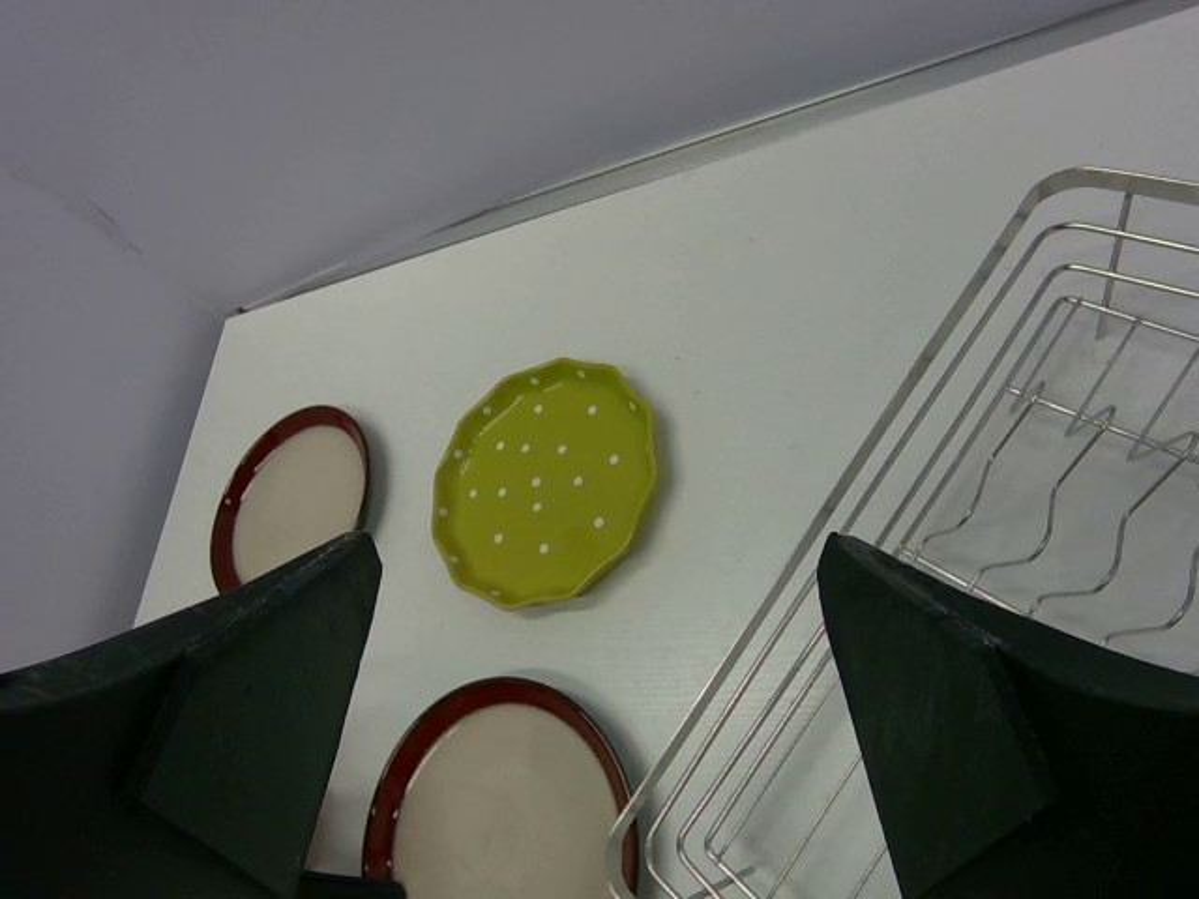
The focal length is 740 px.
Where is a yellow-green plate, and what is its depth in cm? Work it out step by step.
Location: (546, 480)
Opposite edges: (488, 600), (606, 363)
Size in the image = √((606 − 488)² + (600 − 363)²) = 265 px
True size ≈ 19.4 cm
Depth = focal length × true size / size in the image = 740 × 19.4 / 265 = 54.2 cm
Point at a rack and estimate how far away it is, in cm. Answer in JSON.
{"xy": [1012, 506], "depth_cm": 40.3}
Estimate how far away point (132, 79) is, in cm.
62.7
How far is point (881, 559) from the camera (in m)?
0.12
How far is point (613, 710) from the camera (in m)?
0.47
